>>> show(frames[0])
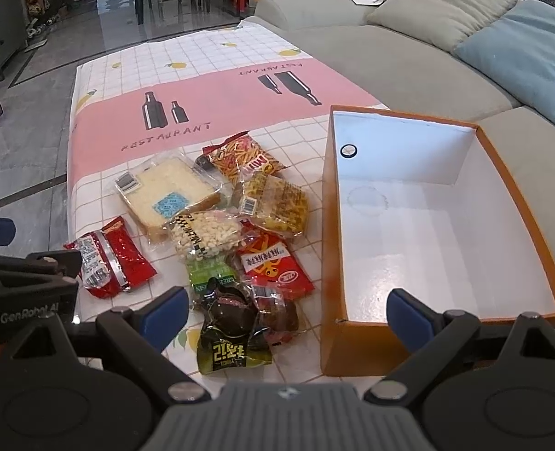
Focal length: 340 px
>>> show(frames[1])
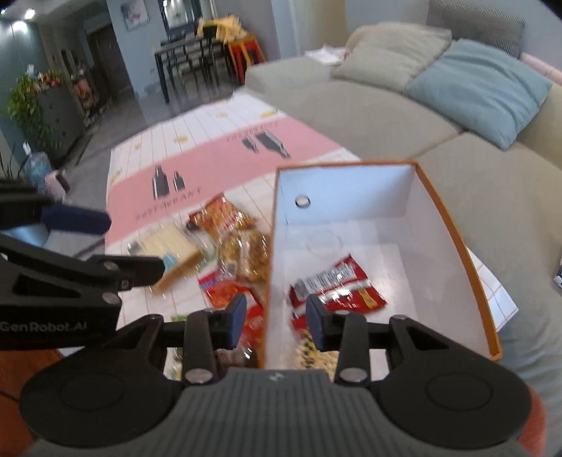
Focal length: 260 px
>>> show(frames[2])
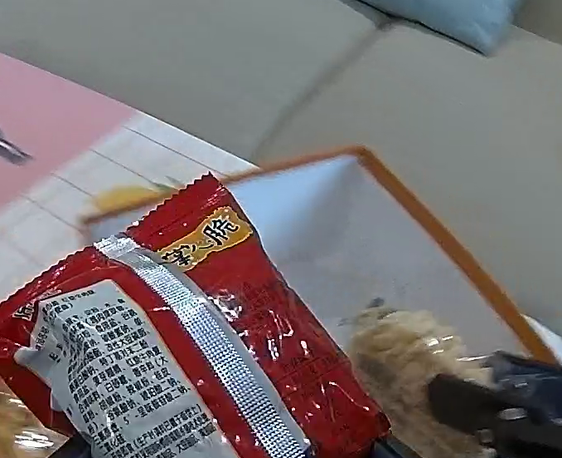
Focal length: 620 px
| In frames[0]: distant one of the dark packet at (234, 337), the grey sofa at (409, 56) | the grey sofa |
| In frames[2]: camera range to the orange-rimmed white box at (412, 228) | 41.4 centimetres |
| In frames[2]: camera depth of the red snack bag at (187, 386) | 12.3 centimetres |
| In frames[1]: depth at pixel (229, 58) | 262.4 centimetres |
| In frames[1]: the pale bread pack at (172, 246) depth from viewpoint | 41.5 centimetres |
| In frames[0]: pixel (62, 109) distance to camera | 151.5 centimetres |
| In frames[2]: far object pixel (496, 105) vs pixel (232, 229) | pixel (496, 105) |
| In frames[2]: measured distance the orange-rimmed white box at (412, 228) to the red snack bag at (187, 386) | 31.2 centimetres |
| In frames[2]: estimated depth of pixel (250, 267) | 15.0 centimetres |
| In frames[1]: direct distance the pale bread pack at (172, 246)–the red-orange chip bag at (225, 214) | 10.4 centimetres |
